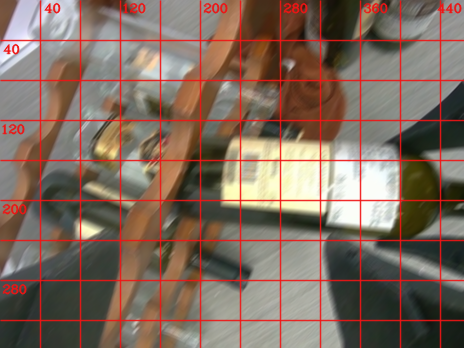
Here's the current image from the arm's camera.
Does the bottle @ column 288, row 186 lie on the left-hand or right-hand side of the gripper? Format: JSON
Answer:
{"result": "right"}
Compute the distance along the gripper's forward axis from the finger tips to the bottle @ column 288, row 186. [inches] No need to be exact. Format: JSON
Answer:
{"result_in": 3}
